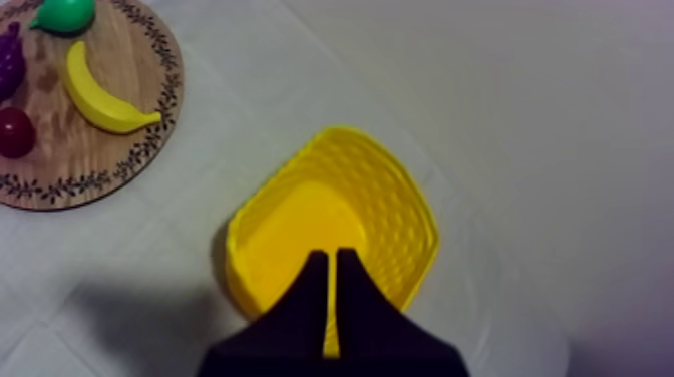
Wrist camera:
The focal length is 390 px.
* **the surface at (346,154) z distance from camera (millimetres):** 427
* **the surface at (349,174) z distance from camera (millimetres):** 455
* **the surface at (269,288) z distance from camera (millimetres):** 397
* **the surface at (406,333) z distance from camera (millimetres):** 77
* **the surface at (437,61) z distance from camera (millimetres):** 517
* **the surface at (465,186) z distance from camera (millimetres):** 612
